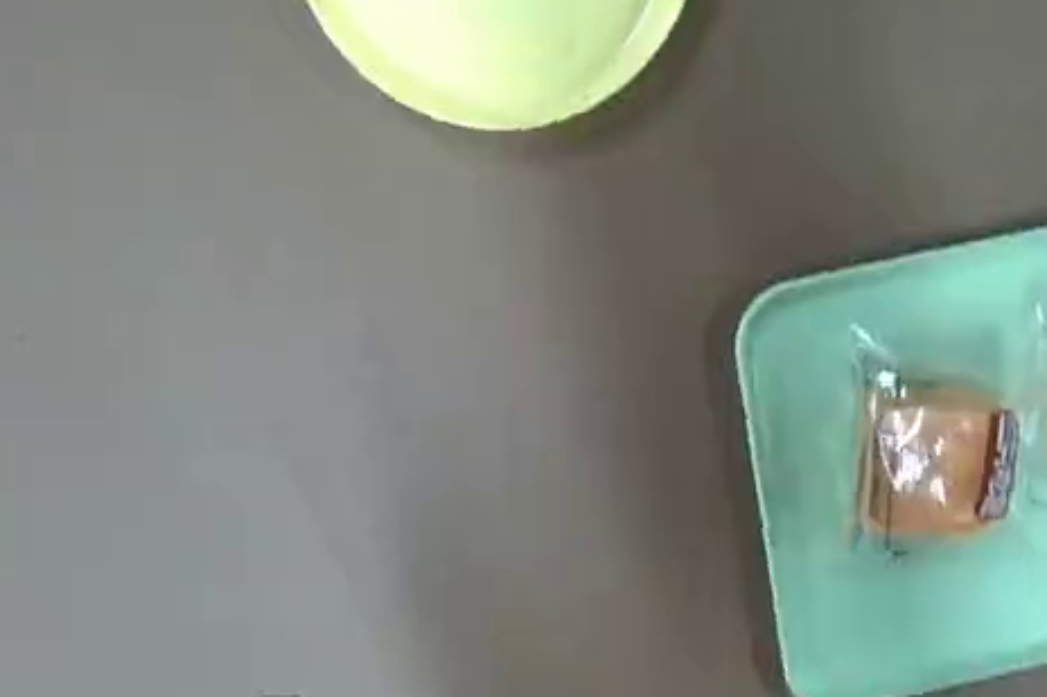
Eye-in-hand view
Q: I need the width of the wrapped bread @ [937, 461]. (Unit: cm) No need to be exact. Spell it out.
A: Seven centimetres
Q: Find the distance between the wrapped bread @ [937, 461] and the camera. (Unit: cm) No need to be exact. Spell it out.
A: Forty-four centimetres
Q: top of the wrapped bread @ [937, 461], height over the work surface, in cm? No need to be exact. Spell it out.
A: Six centimetres
